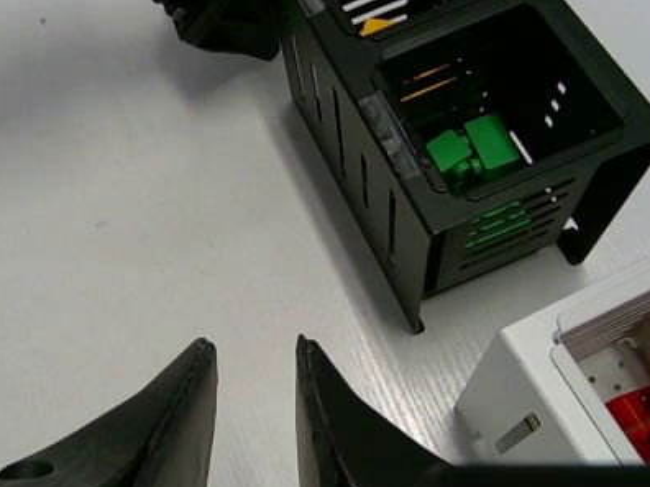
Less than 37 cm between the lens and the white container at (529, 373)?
Yep

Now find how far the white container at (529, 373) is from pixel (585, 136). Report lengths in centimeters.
12.6 cm or so.

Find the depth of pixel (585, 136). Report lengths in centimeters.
Close to 29.9 cm.

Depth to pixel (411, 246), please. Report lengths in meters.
It's 0.291 m away.

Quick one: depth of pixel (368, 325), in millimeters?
Roughly 375 mm from the viewpoint.

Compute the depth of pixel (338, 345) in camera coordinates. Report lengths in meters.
Looks like 0.372 m.

